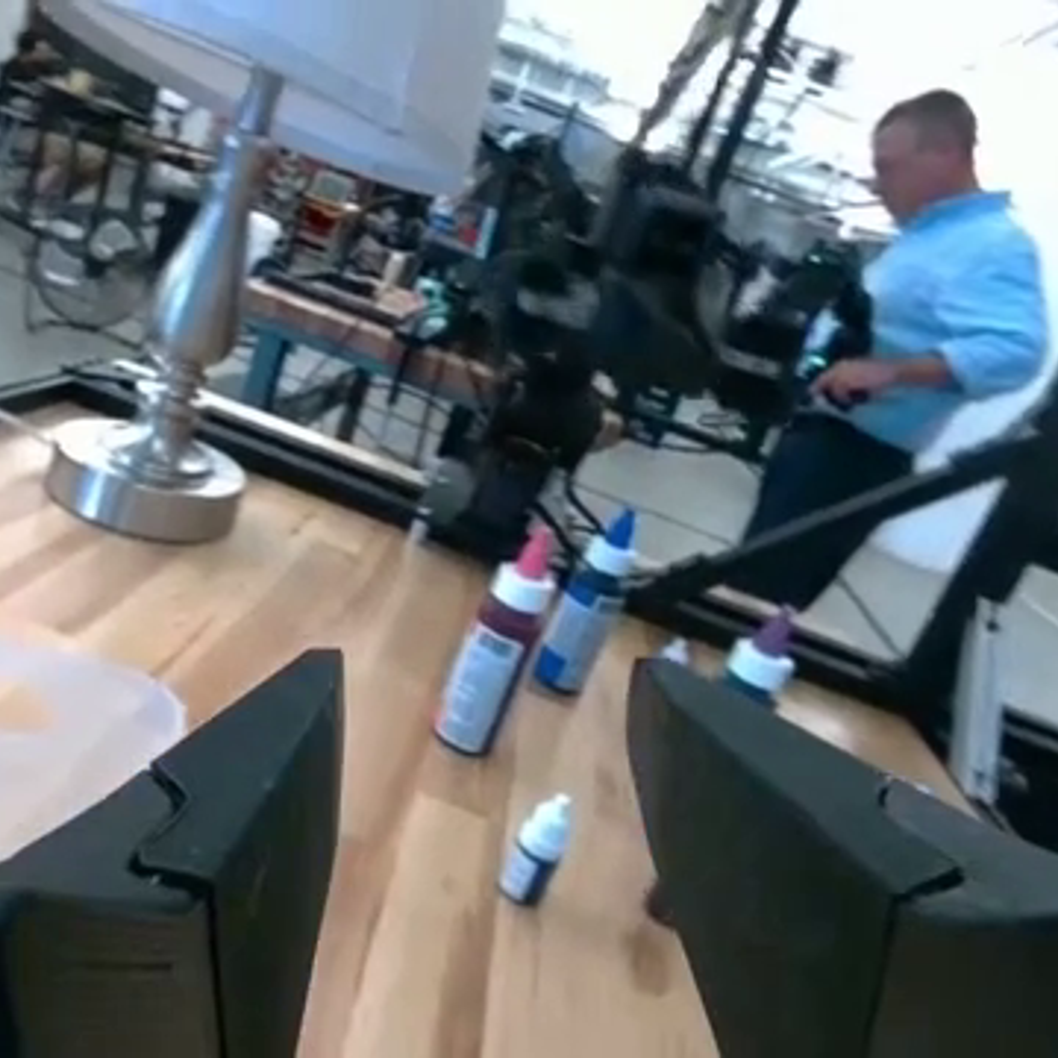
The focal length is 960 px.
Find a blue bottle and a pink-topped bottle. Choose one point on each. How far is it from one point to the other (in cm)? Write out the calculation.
Blue bottle: pixel (592, 601), depth: about 57.2 cm
Pink-topped bottle: pixel (492, 656), depth: about 47.3 cm
Gap in the image plane: about 7.1 cm
Depth gap = 57.2 - 47.3 = 9.9 cm
Straight-line distance = sqrt(gap in the image plane^2 + depth gap^2) = sqrt(7.1^2 + 9.9^2) = 12.2 cm
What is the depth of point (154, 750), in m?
0.406
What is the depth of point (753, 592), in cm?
80.8
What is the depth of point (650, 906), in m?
0.425
